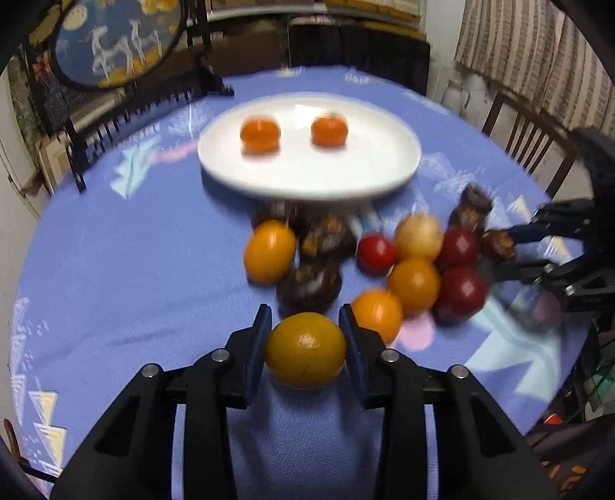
Looking at the surface at (307, 124) and the surface at (282, 392), what sits nearer the lens is the surface at (282, 392).
As far as I can tell, the surface at (395, 314) is 12.2 cm from the camera.
Of the surface at (259, 362) and the surface at (439, 83), the lower depth value goes to the surface at (259, 362).
distance from the surface at (439, 83) to the surface at (234, 449) is roughly 186.1 cm
